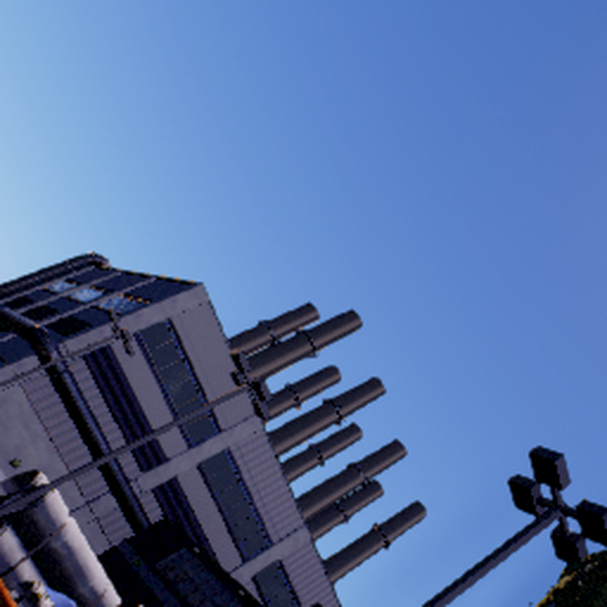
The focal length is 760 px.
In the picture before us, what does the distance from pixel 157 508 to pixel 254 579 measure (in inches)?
307

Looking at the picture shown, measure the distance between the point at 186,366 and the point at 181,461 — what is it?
5.21 metres

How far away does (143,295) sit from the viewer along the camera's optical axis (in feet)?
152

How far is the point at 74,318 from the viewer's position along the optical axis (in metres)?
46.2

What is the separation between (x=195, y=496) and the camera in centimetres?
4361

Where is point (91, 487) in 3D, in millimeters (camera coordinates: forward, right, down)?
(41182, -10487, 9806)

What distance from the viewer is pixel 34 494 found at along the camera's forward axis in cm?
2278

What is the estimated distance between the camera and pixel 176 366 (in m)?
42.9

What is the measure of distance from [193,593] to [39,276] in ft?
116

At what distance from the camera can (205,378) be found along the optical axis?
43.5m

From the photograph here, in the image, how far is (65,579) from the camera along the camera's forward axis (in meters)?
28.5

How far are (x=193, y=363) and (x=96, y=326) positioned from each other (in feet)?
17.1

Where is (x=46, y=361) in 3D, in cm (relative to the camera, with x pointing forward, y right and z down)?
(3863, -1153, 310)

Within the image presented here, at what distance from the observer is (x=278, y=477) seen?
45.8m

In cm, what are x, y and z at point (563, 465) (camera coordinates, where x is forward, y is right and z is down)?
(1235, 453, 285)

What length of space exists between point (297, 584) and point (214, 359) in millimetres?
15392

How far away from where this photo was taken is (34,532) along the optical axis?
27973mm
